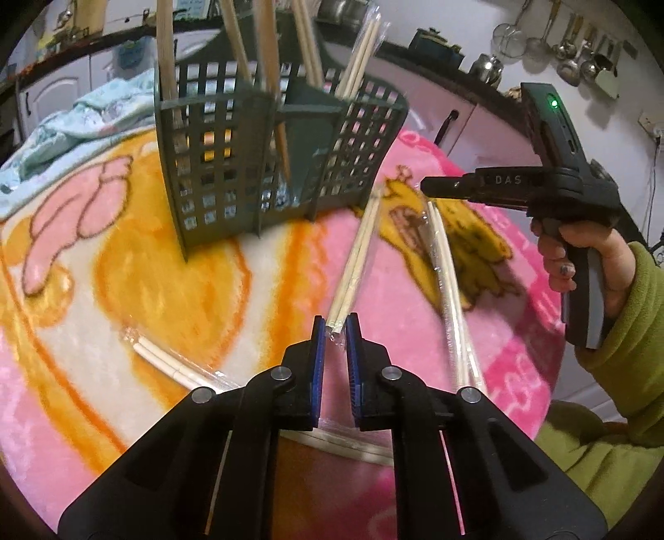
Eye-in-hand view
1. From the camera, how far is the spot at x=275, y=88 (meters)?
0.111
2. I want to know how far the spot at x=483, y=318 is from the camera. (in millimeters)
200
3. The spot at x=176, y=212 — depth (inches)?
5.2
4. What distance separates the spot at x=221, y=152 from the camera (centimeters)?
12.2
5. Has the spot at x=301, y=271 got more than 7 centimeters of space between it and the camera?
Yep
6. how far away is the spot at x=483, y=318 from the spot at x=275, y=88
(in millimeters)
237
